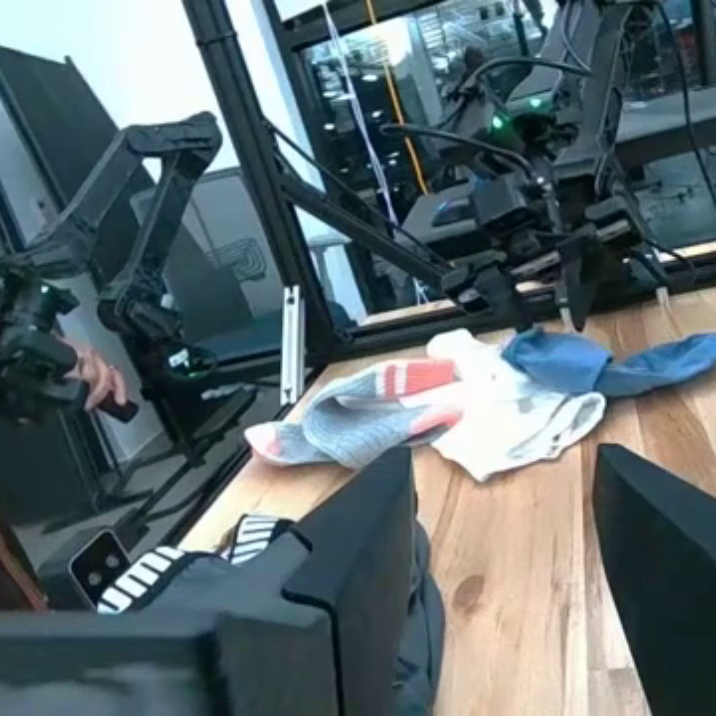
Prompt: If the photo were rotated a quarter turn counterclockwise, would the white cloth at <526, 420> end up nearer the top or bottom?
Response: top

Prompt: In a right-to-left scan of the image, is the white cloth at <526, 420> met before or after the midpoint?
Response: before

